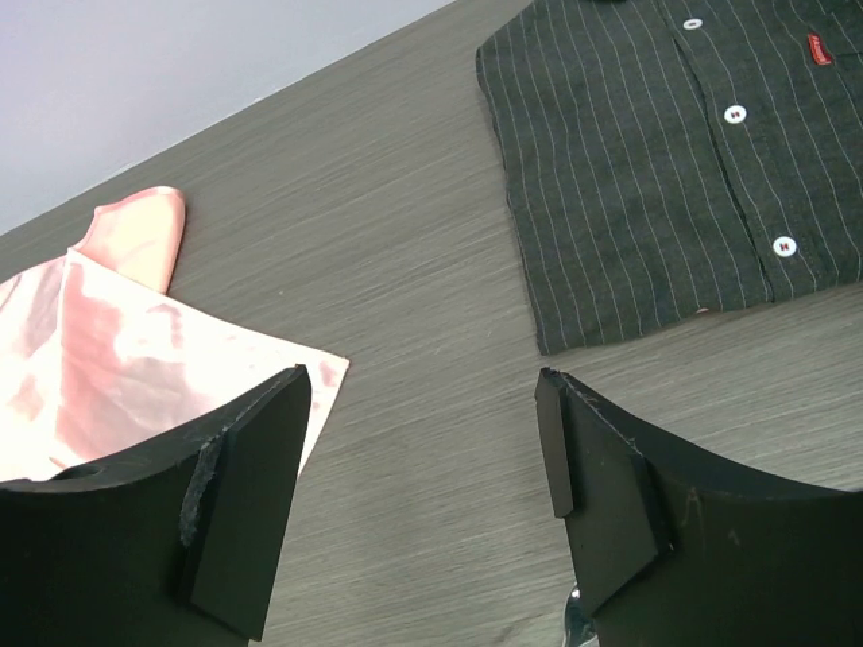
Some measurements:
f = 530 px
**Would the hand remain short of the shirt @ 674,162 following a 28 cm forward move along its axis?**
no

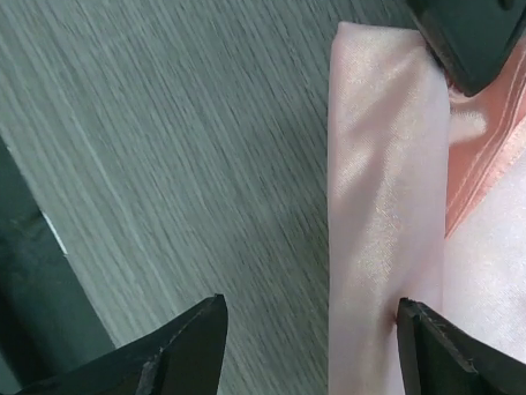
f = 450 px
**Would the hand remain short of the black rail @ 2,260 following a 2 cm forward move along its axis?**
yes

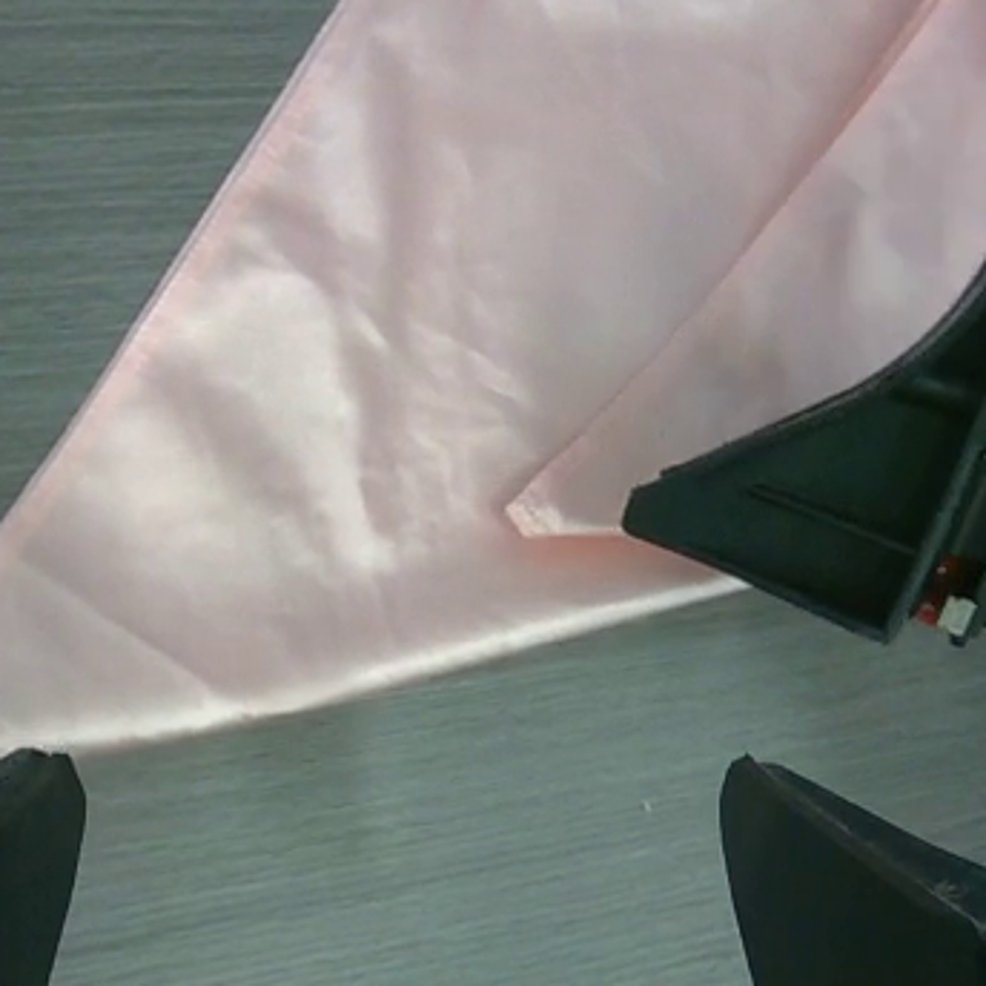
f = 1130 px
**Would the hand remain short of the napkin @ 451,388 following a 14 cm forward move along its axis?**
yes

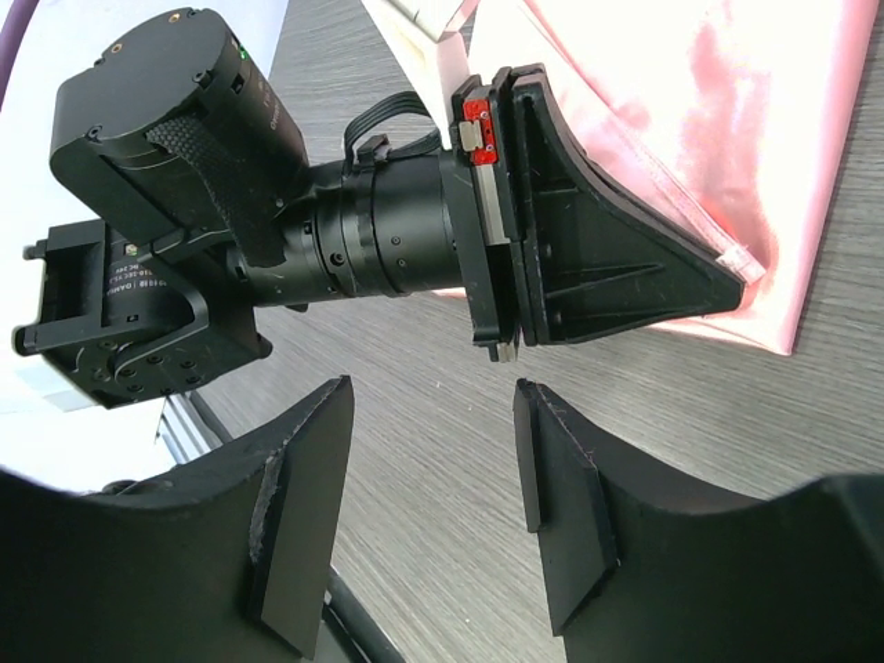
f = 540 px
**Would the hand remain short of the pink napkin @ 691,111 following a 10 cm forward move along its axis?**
yes

